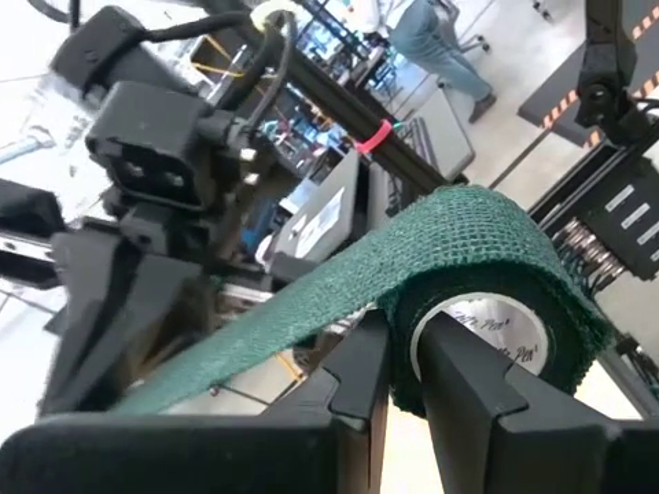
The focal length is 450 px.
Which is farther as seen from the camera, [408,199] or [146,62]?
[408,199]

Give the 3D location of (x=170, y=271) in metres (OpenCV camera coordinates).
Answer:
(-0.071, 0.011, 0.208)

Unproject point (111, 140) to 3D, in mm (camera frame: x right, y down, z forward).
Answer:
(-93, -46, 199)

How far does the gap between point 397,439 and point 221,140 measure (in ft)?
2.022

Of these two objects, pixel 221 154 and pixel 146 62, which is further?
pixel 146 62

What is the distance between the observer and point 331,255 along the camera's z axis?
1.104 metres

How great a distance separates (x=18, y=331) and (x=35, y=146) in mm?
1953

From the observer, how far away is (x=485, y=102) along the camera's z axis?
3409mm

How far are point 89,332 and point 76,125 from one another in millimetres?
4906

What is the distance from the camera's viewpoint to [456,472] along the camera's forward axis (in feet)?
0.252

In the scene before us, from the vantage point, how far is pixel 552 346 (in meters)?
0.100

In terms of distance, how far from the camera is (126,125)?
20.1 cm

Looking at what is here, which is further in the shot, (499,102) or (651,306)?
(499,102)

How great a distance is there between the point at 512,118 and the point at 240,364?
10.664 ft

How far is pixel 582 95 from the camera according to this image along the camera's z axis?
57.8cm

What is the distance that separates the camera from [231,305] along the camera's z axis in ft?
0.767

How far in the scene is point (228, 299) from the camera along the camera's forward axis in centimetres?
23.3

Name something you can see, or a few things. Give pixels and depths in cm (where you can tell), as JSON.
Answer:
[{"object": "dark green bandage roll", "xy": [501, 297], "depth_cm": 9.7}, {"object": "flat strip", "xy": [268, 323]}]
